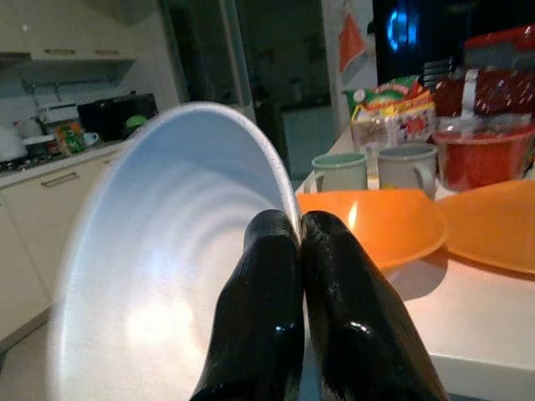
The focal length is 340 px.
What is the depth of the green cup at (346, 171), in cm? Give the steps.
Physical size ≈ 7.5 cm
Endpoints: (313, 173), (366, 170)
Size in the image = √((366 - 313)² + (173 - 170)²) = 53 px
Depth = focal length × physical size / size in the image = 340 × 7.5 / 53 = 48.1 cm
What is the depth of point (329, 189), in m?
0.482
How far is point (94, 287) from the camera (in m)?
0.181
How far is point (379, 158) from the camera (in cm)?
47.4
